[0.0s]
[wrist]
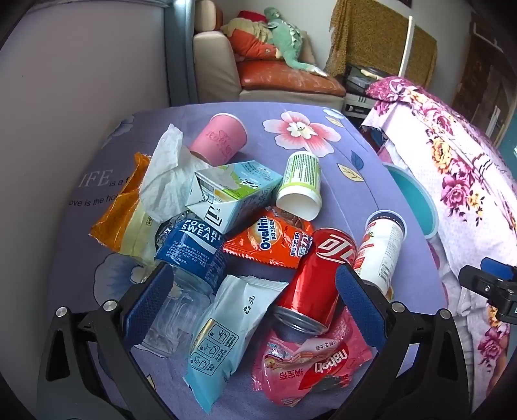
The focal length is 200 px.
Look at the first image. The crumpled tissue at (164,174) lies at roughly 7.7 in from the camera.
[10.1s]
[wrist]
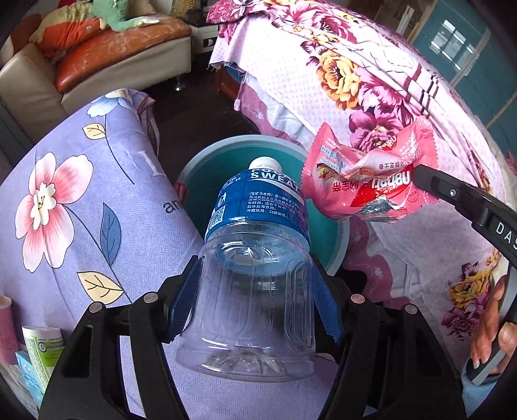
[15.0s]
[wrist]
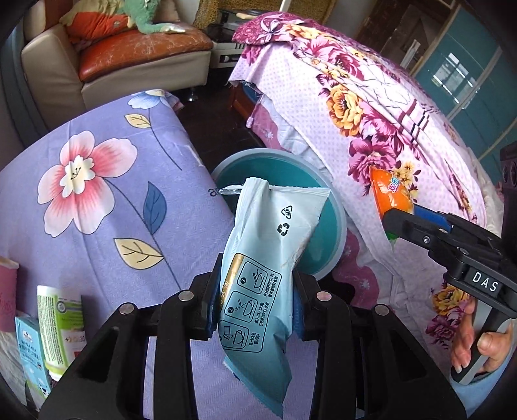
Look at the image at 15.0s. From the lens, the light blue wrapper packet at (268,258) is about 3.8 in away.
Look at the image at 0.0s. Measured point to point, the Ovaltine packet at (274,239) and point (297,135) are 10.8 in apart.
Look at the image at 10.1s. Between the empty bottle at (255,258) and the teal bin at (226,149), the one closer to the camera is the empty bottle.
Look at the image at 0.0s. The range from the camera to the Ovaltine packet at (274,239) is 6.9 in.
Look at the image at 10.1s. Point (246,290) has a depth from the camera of 3.3 in.
